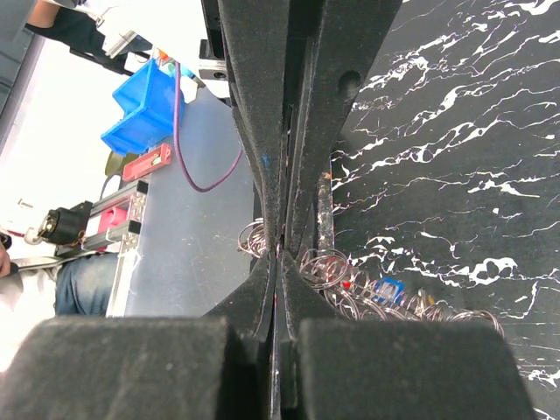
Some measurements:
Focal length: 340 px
Tell me the distance from the viewpoint to pixel (401, 301). [centimeters] Leave out the unit.
Answer:
38.9
Which one is farther, camera-wise: pixel (37, 116) or pixel (479, 108)?
Answer:
pixel (37, 116)
Less than 70 centimeters between the lens and pixel (386, 225)? (yes/no)
Answer:
Yes.
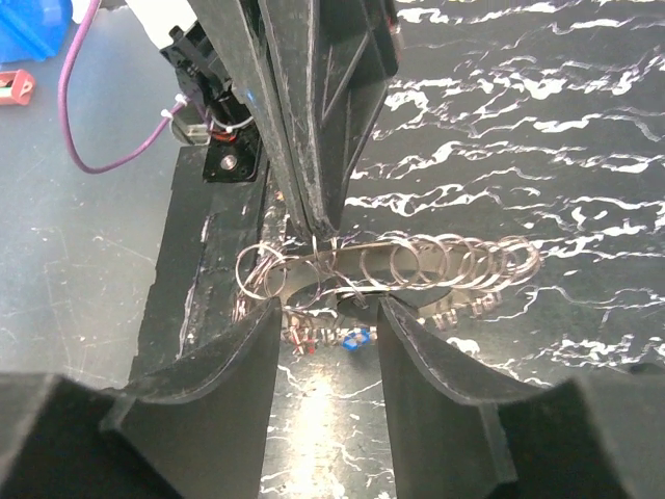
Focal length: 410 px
Tell me the distance from the viewpoint to pixel (70, 466). [centimeters] Leave out the unit.
Answer:
4.2
Which one is farther, camera-wise: pixel (390, 480) or pixel (127, 472)?
Answer:
pixel (390, 480)
Less than 26 centimeters between the lens and pixel (554, 266)? (yes/no)
Answer:
No.
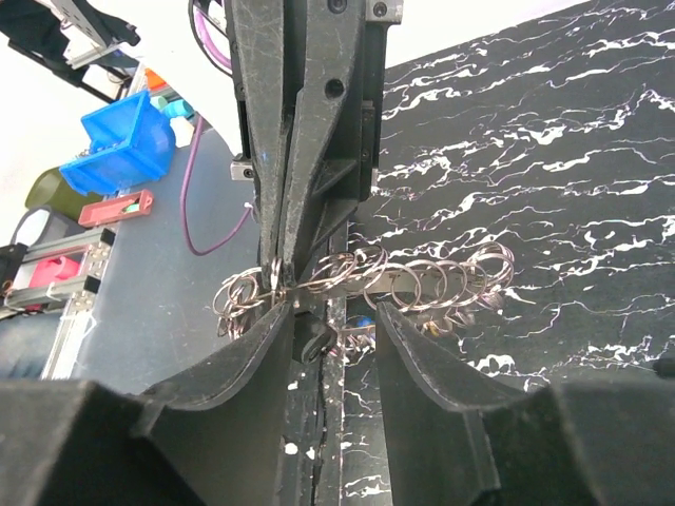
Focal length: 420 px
Tell me the distance from the viewpoint to pixel (56, 376). [centimeters] Leave out the unit.
Answer:
75.3
Which one is farther, camera-wise: pixel (370, 219) or pixel (270, 473)?
Answer:
pixel (370, 219)
Less than 70 centimeters between the lens and pixel (116, 35)? (yes/no)
Answer:
Yes.
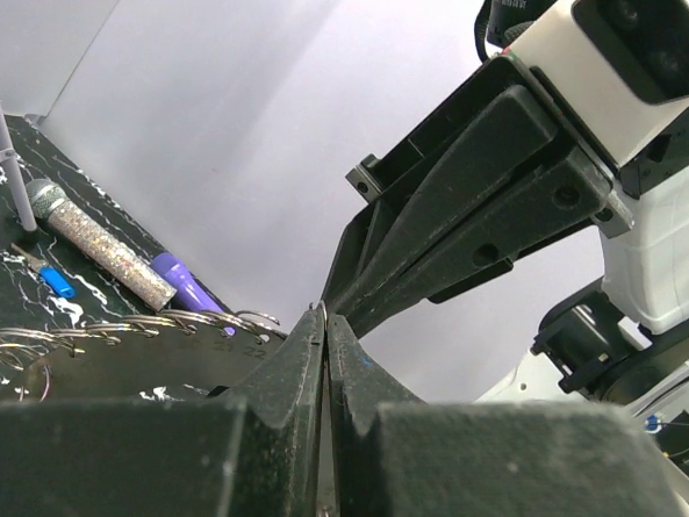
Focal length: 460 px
Tell me the distance from the viewpoint to pixel (281, 121). [centimeters] Leave out the unit.
Answer:
72.1
Which one is farther, camera-wise: pixel (623, 299) or pixel (643, 177)?
Answer:
pixel (623, 299)
Less than 45 centimeters between the lens and pixel (56, 65)? (yes/no)
Answer:
No.
